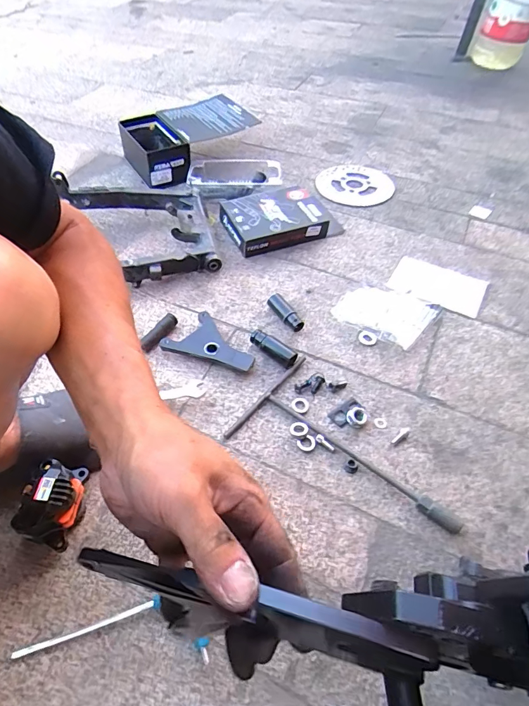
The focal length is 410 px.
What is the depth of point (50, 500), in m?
0.457
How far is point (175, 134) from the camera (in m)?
0.965
